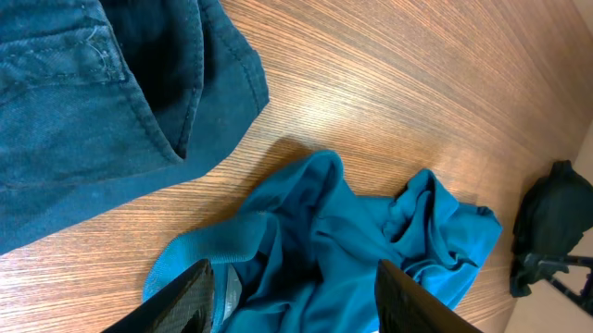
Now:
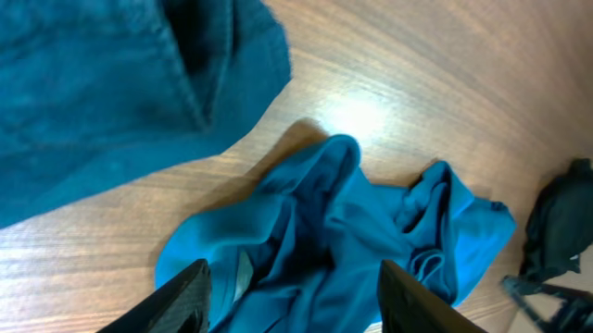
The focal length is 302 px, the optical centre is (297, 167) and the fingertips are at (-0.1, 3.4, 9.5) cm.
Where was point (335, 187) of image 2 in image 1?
[321, 201]
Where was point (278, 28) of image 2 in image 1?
[254, 54]
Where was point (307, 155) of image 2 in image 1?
[291, 171]
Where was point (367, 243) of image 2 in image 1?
[355, 255]
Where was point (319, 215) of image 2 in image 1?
[305, 229]
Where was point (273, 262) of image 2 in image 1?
[261, 278]
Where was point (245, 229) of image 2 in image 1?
[232, 247]
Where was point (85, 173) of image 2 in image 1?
[66, 203]
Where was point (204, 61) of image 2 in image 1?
[178, 94]
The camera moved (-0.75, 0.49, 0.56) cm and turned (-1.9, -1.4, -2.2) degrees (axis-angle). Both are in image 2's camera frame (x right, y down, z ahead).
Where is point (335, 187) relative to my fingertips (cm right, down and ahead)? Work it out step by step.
Match in image 1: (321, 201)
Lens distortion: small
Corrected for the turn = (321, 201) rotated by (1.9, 1.4, 2.2) degrees = (327, 192)
Disparity in x = 327 - 335 = -8 px, too small to triangulate
Depth by eye: about 27.4 cm
Right of the camera = (x - centre x) * depth / focal length = (335 - 297) * 27.4 / 302 = 3.4 cm
Down from the camera = (y - centre y) * depth / focal length = (187 - 167) * 27.4 / 302 = 1.8 cm
Offset = (right, down, depth) - fingertips = (3.4, 1.8, 27.4) - (-0.1, 3.4, 9.5) = (3.5, -1.6, 17.9) cm
Would the fingertips close on that exact spot? no
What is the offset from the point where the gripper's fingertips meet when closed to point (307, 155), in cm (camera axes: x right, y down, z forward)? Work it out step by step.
Match in image 1: (291, 171)
Lens distortion: small, but the parallax is too slight for a reliable depth
Depth by eye: about 25.2 cm
Right of the camera = (x - centre x) * depth / focal length = (307 - 297) * 25.2 / 302 = 0.8 cm
Down from the camera = (y - centre y) * depth / focal length = (155 - 167) * 25.2 / 302 = -1.0 cm
Offset = (right, down, depth) - fingertips = (0.8, -1.0, 25.2) - (-0.1, 3.4, 9.5) = (0.9, -4.4, 15.7) cm
Would the fingertips close on that exact spot? no
